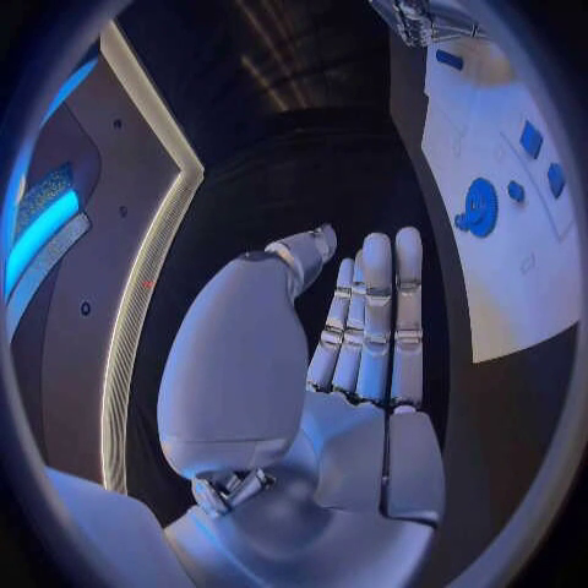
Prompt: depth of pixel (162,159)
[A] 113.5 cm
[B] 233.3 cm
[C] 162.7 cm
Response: [A] 113.5 cm

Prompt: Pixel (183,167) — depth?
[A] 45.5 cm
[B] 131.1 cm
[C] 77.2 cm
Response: [B] 131.1 cm

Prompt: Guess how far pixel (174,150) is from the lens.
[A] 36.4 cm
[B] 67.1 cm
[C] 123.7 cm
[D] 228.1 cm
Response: [C] 123.7 cm

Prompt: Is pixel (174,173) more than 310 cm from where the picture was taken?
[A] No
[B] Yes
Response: [A] No

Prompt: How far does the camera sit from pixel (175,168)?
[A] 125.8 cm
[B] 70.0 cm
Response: [A] 125.8 cm

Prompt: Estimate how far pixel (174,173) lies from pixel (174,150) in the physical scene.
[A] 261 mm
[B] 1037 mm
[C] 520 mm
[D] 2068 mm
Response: [A] 261 mm

